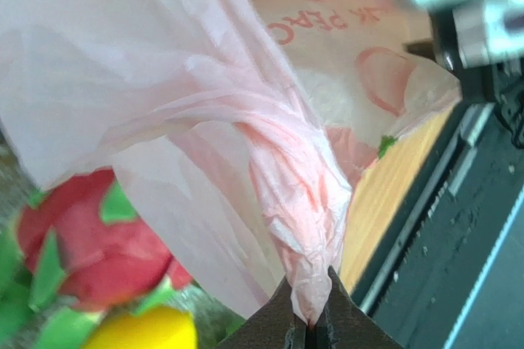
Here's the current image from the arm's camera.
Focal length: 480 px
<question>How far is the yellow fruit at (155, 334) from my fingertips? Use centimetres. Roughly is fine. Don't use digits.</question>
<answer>Sixteen centimetres.</answer>
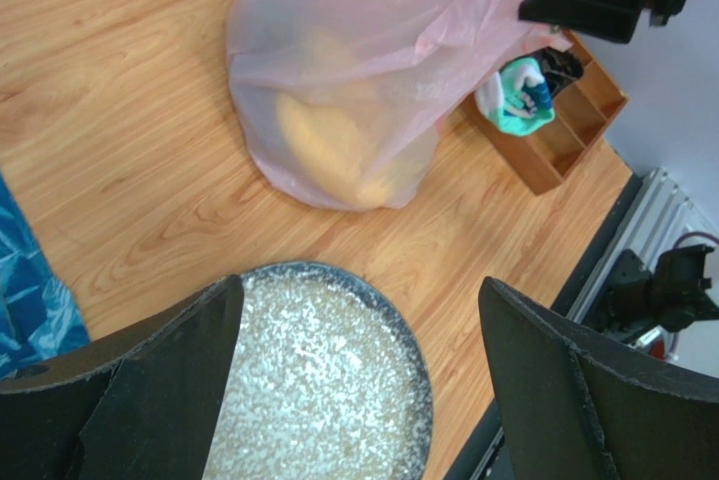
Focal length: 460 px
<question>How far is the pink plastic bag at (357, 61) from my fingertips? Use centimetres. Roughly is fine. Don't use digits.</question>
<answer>Twenty-nine centimetres.</answer>
